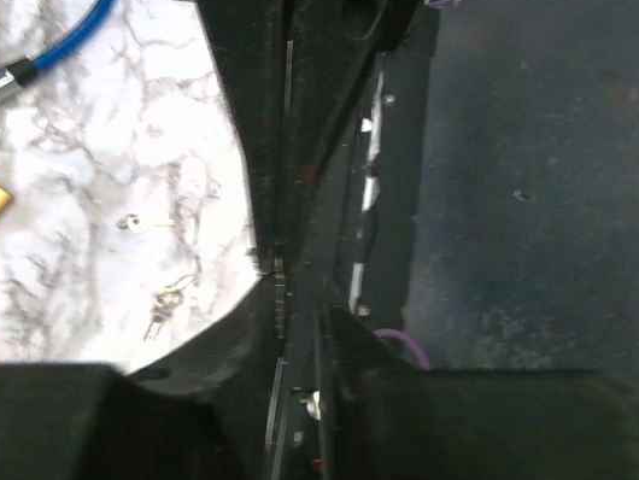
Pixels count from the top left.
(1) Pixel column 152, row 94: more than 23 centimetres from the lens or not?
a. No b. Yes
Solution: b
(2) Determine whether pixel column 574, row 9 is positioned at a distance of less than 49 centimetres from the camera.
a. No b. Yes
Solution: a
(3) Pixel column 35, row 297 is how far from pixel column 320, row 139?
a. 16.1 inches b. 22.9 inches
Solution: a
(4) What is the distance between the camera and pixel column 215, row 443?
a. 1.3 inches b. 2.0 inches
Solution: b
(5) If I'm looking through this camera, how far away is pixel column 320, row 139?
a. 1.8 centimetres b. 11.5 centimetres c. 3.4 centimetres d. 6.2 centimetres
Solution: b
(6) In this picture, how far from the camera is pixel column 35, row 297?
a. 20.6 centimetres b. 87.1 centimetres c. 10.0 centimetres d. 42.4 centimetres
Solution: d
